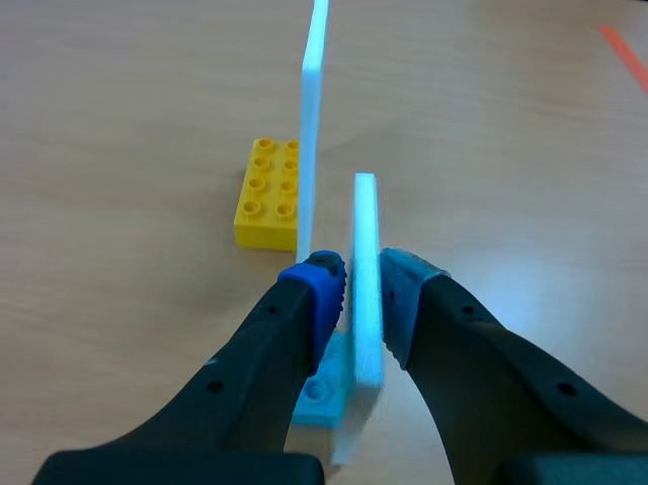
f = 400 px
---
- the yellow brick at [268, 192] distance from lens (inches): 7.7
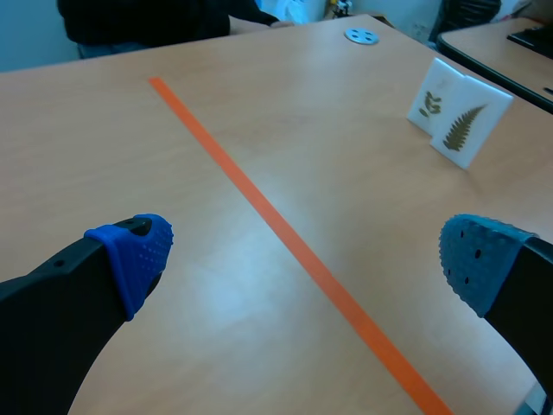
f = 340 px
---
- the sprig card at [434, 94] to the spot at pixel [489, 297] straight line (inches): 18.2
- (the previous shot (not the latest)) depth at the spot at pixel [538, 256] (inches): 8.2
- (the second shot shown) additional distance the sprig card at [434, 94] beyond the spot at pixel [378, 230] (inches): 4.4
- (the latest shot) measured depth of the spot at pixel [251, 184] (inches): 15.2
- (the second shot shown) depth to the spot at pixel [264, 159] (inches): 16.2
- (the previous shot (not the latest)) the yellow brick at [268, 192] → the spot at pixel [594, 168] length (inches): 8.3
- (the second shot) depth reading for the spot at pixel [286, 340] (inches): 11.1
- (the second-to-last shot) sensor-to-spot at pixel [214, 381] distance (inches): 3.2
